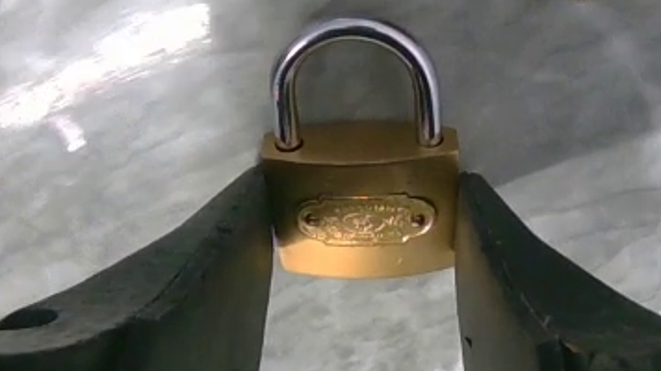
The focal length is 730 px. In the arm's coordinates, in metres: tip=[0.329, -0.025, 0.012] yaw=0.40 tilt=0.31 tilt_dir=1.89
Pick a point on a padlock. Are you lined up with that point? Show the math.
Padlock: at (361, 191)
Spot straight below the gripper: (362, 186)
Error right in the picture ~ 0.000 m
Error up in the picture ~ 0.005 m
Picture right, in the arm's axes = (cos(yaw), sin(yaw)) = (cos(0.40), sin(0.40)) = (0.921, 0.389)
Picture up, in the arm's axes = (-sin(yaw), cos(yaw)) = (-0.389, 0.921)
Move = error right * picture right + error up * picture up = 0.000 * (0.921, 0.389) + 0.005 * (-0.389, 0.921) = (-0.002, 0.005) m
Goal = tip + move = (0.329, -0.025) + (-0.002, 0.005) = (0.327, -0.020) m
Distance to move = sqrt((-0.002)**2 + 0.005**2) = 0.005 m
Lined up (within 0.02 m)? 0.005 < 0.02, so yes
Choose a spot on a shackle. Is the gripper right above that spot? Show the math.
Shackle: at (324, 34)
Spot straight below the gripper: (362, 186)
Error right in the picture ~ -0.005 m
Error up in the picture ~ 0.037 m
Picture right, in the arm's axes = (cos(yaw), sin(yaw)) = (cos(0.40), sin(0.40)) = (0.921, 0.389)
Picture up, in the arm's axes = (-sin(yaw), cos(yaw)) = (-0.389, 0.921)
Move = error right * picture right + error up * picture up = -0.005 * (0.921, 0.389) + 0.037 * (-0.389, 0.921) = (-0.019, 0.032) m
Goal = tip + move = (0.329, -0.025) + (-0.019, 0.032) = (0.310, 0.007) m
Distance to move = sqrt((-0.019)**2 + 0.032**2) = 0.037 m
Lined up (within 0.02 m)? 0.037 >= 0.02, so no
